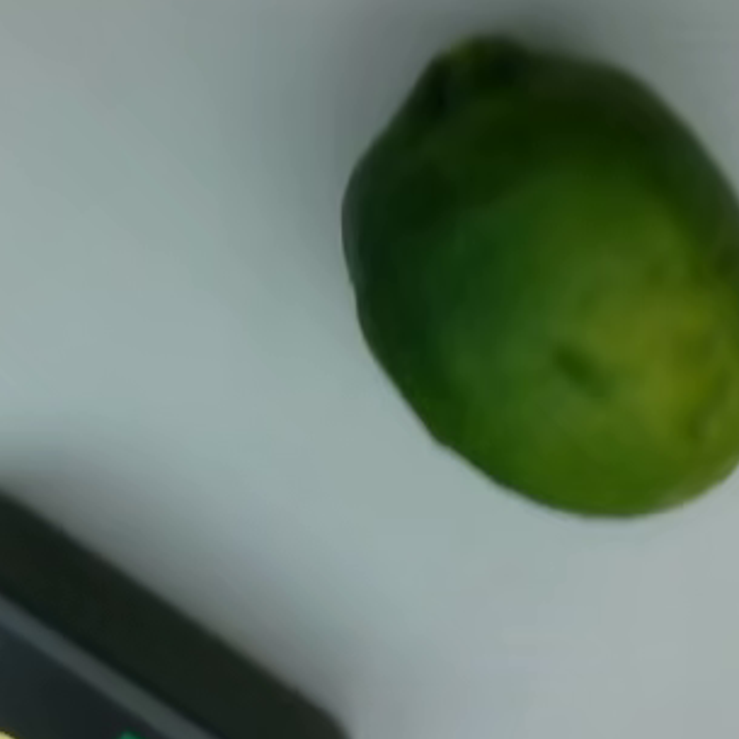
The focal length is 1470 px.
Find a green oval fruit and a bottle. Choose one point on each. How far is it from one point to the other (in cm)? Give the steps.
Green oval fruit: pixel (560, 267), depth ≈ 22.2 cm
Bottle: pixel (15, 723), depth ≈ 27.9 cm
Gap across the image ≈ 12.2 cm
Depth gap = 27.9 - 22.2 = 5.7 cm
Distance = sqrt(gap across the image^2 + depth gap^2) = sqrt(12.2^2 + 5.7^2) = 13.5 cm
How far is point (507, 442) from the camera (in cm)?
23.7
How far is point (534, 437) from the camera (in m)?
0.234
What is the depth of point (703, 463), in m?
0.237
